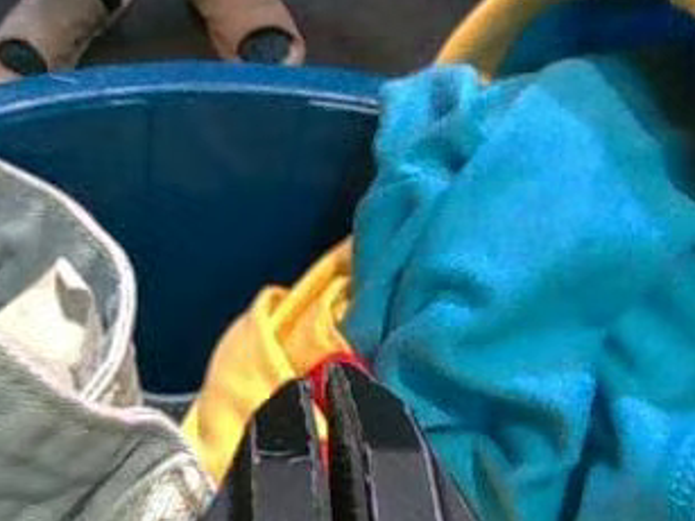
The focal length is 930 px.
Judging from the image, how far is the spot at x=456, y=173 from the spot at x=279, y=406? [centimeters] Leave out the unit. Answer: 11.2
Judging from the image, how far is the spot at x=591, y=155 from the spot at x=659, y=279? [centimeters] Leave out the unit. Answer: 2.9
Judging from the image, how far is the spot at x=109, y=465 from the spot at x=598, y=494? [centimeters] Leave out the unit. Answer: 10.3
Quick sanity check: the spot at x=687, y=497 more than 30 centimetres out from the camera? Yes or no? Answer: No.
